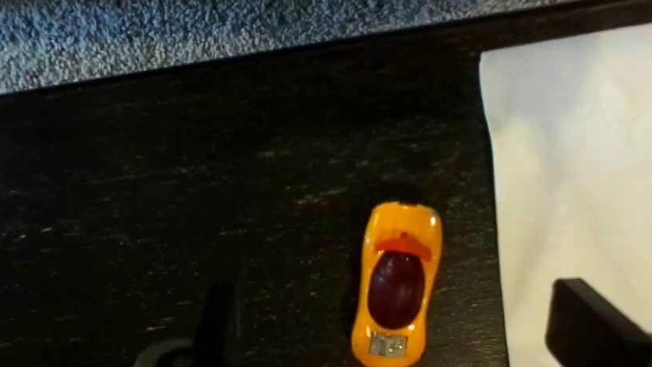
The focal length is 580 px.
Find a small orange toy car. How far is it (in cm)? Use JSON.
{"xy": [397, 293], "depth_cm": 22.7}
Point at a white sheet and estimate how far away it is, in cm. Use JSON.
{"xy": [630, 181], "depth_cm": 23.2}
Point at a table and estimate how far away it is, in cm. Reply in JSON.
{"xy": [93, 206], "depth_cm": 25.1}
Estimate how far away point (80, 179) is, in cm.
24.9
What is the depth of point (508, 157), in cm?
23.4
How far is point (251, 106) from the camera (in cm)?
23.8
